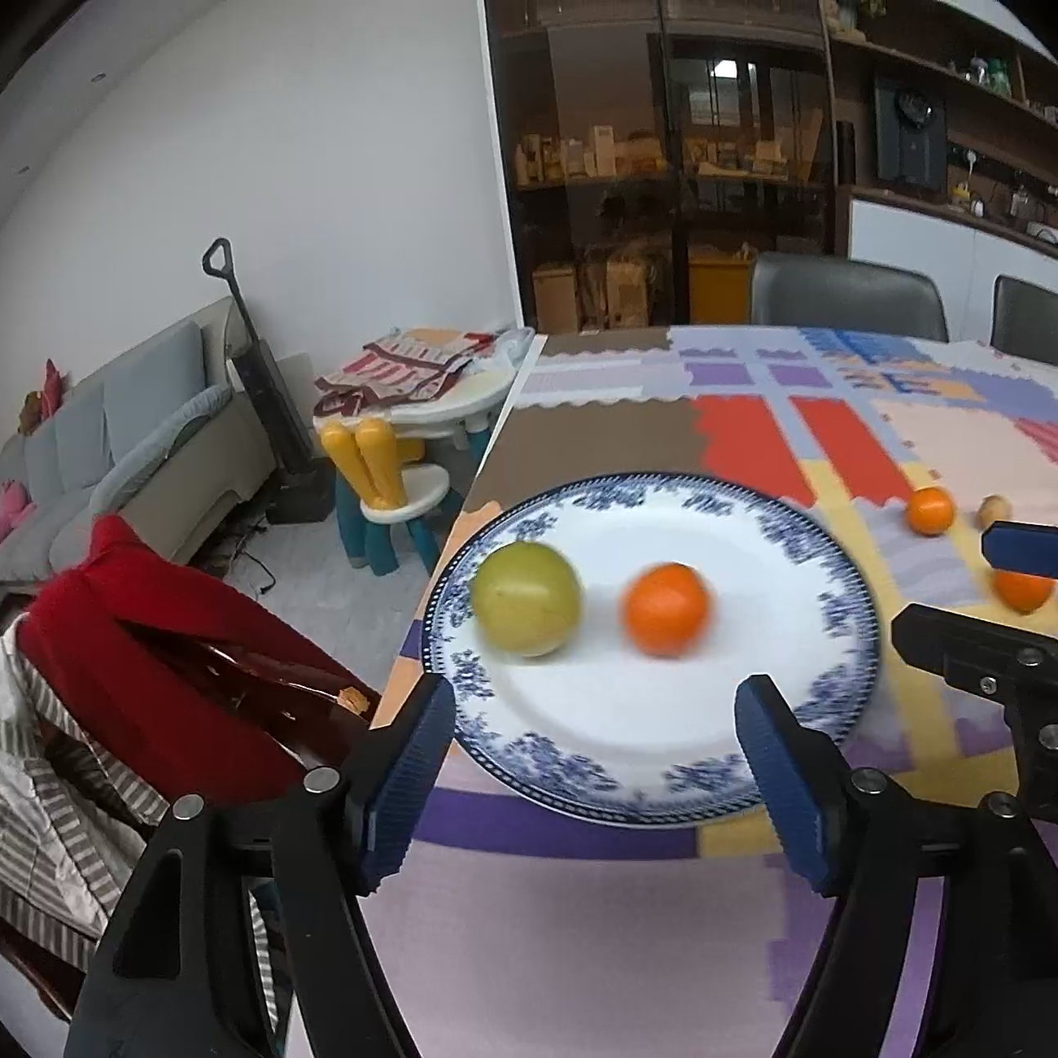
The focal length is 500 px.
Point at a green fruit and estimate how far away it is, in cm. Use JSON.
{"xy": [526, 596], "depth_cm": 19.4}
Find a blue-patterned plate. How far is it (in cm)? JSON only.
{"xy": [607, 732], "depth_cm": 19.0}
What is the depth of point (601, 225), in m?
1.136
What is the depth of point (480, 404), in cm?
111.0
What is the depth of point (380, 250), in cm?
129.9
